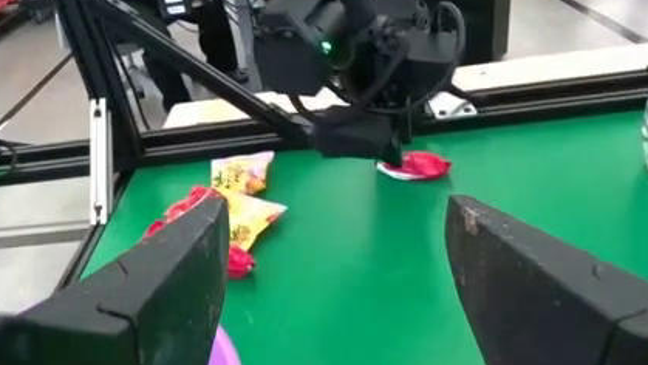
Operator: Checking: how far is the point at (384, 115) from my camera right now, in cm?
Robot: 43.2
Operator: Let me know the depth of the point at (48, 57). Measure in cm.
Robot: 345.3
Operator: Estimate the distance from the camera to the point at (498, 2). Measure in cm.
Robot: 239.8
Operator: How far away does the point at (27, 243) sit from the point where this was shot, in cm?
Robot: 176.0
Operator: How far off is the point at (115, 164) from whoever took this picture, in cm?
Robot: 61.4
